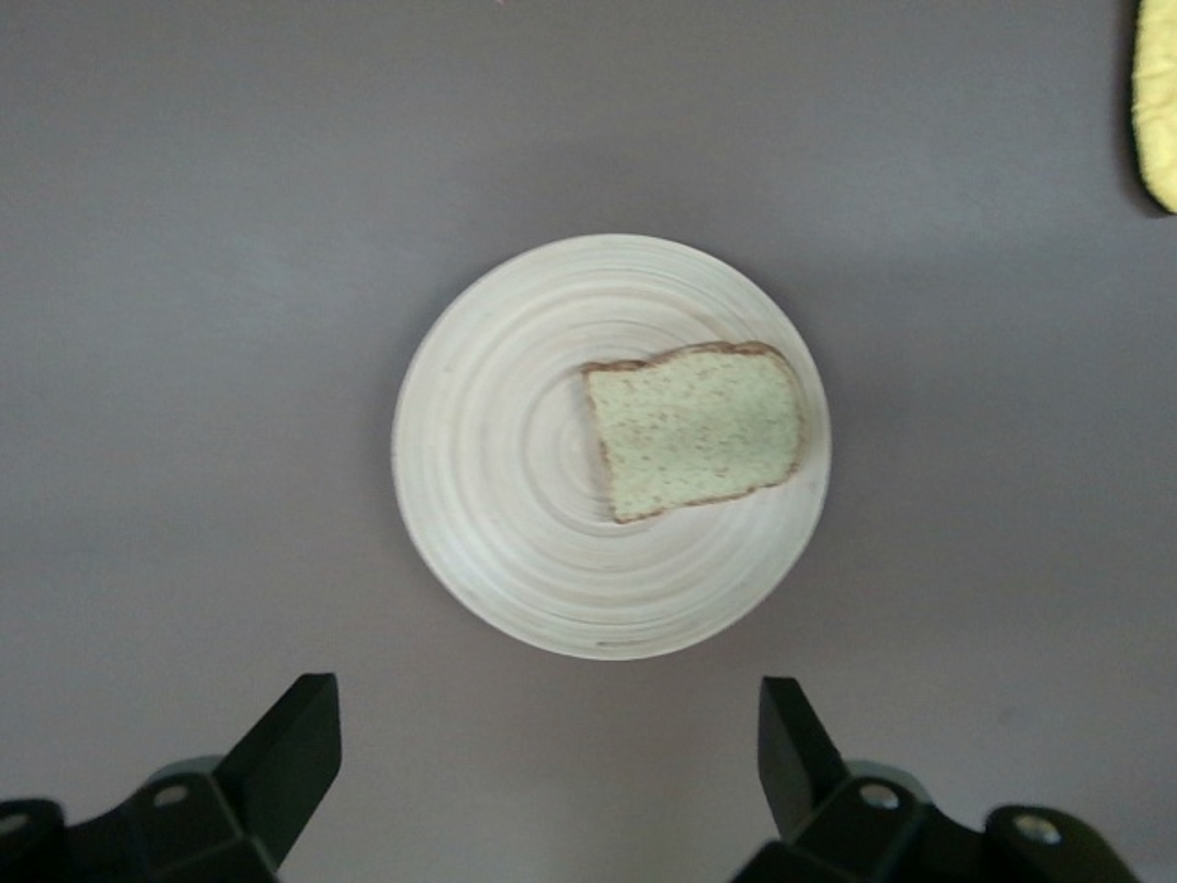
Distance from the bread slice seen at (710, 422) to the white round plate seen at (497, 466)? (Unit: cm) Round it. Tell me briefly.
Somewhere around 16 centimetres.

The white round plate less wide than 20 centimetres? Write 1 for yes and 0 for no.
0

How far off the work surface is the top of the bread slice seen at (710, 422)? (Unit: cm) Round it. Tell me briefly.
It reaches 5 centimetres.

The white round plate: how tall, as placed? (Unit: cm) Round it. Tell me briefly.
I'd say 4 centimetres.

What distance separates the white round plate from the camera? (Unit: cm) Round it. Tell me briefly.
I'd estimate 52 centimetres.

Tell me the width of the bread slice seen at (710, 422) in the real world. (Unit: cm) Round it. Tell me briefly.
That'd be about 14 centimetres.

